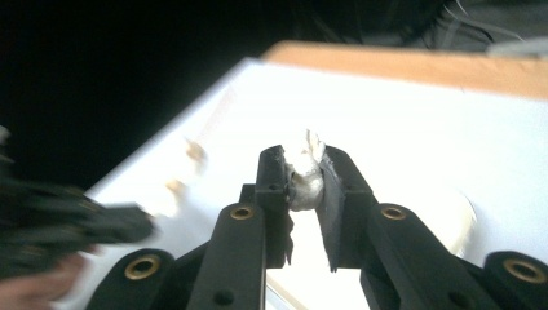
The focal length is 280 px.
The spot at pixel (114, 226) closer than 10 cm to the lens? no
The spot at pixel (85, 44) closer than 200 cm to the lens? yes
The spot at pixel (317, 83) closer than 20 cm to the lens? no
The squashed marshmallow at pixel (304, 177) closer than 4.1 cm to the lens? no
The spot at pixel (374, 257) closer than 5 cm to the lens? no
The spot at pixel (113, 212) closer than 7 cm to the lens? no
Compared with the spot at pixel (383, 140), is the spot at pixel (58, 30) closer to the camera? no
